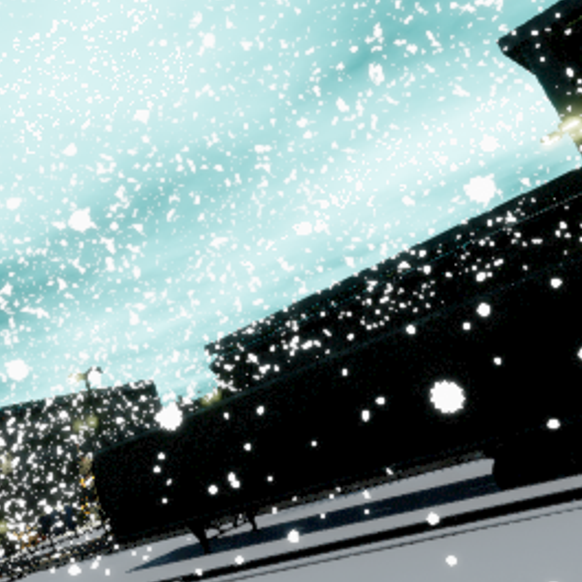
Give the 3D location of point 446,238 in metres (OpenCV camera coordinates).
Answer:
(8.93, -3.45, 46.05)

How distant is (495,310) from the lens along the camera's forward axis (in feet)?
49.6

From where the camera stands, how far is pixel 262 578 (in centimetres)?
1542

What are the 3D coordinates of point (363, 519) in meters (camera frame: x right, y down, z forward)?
(1.41, 5.20, 17.30)

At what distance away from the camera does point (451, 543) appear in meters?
13.3

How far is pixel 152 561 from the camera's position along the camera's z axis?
22337mm

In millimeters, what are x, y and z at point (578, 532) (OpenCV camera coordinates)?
(3942, 3437, 11518)

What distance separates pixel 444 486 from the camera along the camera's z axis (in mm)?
18539

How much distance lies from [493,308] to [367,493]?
935 cm

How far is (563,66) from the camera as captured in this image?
33.6 meters

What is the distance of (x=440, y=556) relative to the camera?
12.6m

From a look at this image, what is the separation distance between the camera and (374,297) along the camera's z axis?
48.0m

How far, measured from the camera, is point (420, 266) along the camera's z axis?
46438 mm
